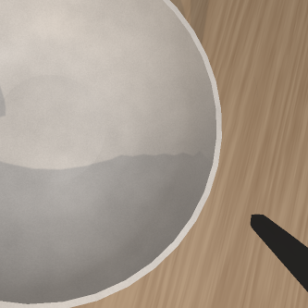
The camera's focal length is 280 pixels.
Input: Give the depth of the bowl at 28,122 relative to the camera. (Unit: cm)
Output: 15.7 centimetres
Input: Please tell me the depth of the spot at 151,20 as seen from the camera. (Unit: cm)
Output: 15.4 centimetres
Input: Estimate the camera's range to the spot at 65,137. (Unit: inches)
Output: 6.5 inches
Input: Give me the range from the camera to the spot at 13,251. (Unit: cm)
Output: 13.3 centimetres
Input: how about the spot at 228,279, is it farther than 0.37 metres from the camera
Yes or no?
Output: no
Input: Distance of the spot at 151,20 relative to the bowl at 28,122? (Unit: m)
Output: 0.092 metres
